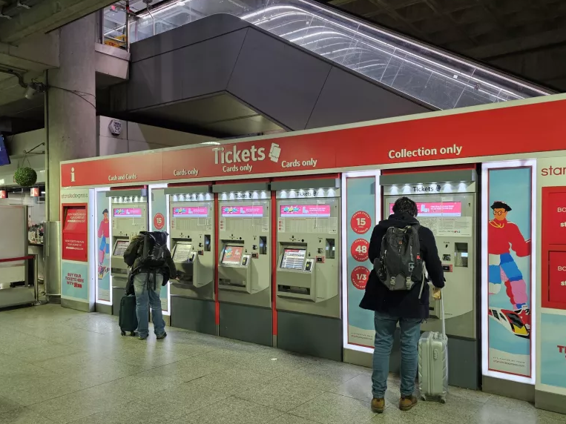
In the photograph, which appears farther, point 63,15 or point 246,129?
point 246,129

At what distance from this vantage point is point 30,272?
950cm

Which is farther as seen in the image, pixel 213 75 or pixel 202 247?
pixel 213 75

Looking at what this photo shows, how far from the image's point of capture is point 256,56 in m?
7.75

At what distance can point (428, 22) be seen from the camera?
1600 centimetres

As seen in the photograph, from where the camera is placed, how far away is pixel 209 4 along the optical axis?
8.61 meters

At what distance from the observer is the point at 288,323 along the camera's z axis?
5.29 metres

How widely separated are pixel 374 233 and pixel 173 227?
3463 millimetres

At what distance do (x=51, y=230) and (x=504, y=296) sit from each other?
24.9 feet

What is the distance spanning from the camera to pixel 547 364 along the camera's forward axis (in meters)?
3.63

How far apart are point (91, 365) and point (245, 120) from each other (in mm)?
6397

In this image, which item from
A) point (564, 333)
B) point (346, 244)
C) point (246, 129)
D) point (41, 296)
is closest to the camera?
point (564, 333)

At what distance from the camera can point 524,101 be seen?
12.5 ft

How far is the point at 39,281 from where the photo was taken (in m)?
10.7

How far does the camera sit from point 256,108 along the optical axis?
7.75 metres

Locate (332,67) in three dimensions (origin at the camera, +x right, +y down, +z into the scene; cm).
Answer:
(78, -227, 729)

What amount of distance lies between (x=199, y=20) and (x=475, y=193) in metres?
6.33

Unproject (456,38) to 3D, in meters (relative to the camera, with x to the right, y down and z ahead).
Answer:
(6.20, -6.18, 16.45)

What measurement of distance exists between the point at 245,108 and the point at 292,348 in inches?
196

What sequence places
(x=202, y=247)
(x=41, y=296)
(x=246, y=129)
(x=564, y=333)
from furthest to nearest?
1. (x=246, y=129)
2. (x=41, y=296)
3. (x=202, y=247)
4. (x=564, y=333)

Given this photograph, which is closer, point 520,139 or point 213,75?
point 520,139

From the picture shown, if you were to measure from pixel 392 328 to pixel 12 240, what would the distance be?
724cm

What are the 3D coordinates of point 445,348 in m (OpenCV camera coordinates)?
(1.39, 1.17, 3.88)
